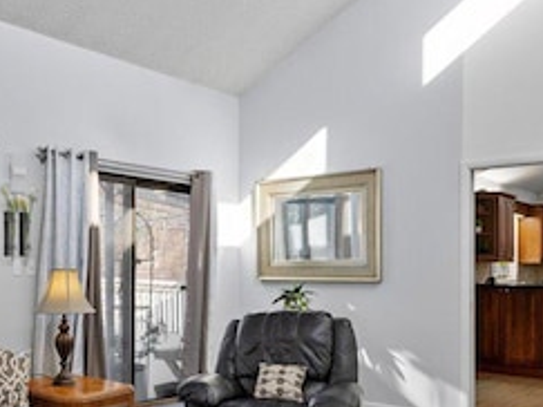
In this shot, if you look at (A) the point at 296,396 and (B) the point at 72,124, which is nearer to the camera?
(A) the point at 296,396

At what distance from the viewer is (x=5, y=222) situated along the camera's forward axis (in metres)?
4.62

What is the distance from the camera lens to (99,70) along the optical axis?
556 centimetres

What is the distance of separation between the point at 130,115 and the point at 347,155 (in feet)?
6.56

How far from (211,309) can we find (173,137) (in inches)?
66.8

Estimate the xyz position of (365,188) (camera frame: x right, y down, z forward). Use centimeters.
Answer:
(78, -10, 624)

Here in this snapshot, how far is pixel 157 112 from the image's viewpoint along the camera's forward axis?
6113 mm

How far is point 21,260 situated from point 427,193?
3.38m

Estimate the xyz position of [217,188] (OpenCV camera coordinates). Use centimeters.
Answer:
(-57, -13, 677)

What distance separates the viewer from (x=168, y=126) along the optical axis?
6.22m

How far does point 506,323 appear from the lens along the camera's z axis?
8283mm

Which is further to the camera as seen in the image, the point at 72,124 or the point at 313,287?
the point at 313,287

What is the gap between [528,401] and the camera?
672 centimetres

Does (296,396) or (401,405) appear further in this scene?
(401,405)

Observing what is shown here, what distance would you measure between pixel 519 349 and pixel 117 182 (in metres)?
5.13

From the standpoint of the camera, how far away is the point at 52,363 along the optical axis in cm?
480

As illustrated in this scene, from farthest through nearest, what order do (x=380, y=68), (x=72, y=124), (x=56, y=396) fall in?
(x=380, y=68) > (x=72, y=124) > (x=56, y=396)

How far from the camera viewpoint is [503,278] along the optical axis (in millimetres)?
9014

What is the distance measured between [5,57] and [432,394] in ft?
14.2

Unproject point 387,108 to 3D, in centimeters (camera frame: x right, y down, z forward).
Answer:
(95, -79, 623)

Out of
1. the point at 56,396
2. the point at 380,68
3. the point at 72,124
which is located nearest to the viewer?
the point at 56,396

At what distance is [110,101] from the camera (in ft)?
18.5

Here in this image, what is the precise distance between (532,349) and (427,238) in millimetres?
3008
